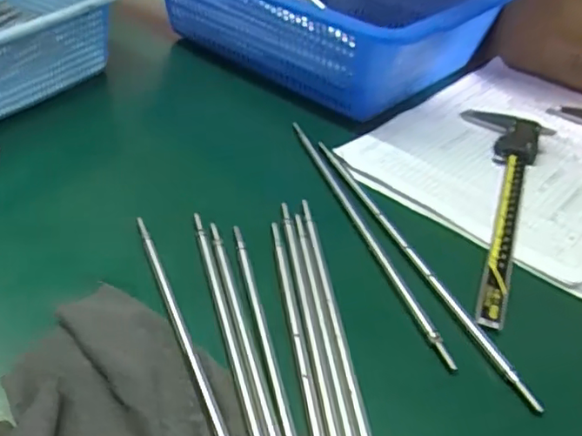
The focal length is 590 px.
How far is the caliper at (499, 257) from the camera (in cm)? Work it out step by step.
Opposite edges: (531, 120), (477, 323)
Real span ≈ 16.8 cm
Span in pixels = √((531 − 477)² + (323 − 120)²) = 210 px
Distance = focal length × real span / span in pixels = 590 × 16.8 / 210 = 47.2 cm
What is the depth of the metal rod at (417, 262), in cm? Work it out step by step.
Opposite edges: (320, 142), (541, 412)
Real span ≈ 25.2 cm
Span in pixels = √((541 − 320)² + (412 − 142)²) = 349 px
Distance = focal length × real span / span in pixels = 590 × 25.2 / 349 = 42.6 cm
